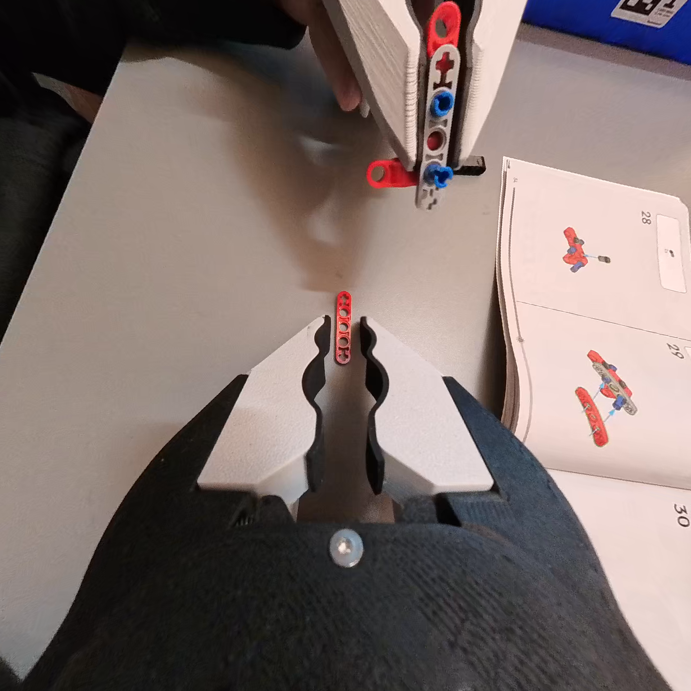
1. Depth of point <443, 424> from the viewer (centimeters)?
7.7
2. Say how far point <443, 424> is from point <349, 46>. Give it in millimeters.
113
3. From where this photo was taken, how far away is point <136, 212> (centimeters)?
16.0
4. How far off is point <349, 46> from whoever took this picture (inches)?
3.4
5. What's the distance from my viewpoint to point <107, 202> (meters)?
0.160
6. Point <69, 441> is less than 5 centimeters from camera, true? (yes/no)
No
